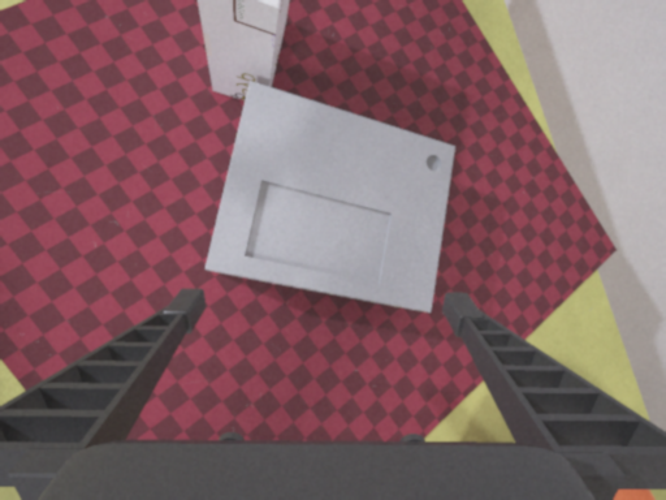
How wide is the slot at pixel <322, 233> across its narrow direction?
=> approx. 4.6 centimeters
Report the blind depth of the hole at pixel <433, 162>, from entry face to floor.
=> approx. 0.4 centimeters
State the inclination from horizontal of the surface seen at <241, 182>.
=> approx. 0 degrees
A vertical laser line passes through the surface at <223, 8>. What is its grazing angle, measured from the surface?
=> approx. 0 degrees
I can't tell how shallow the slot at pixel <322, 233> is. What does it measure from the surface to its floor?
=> approx. 0.3 centimeters
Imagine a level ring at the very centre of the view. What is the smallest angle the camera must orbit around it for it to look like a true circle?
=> approx. 15 degrees
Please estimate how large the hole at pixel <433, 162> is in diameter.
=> approx. 1.1 centimeters
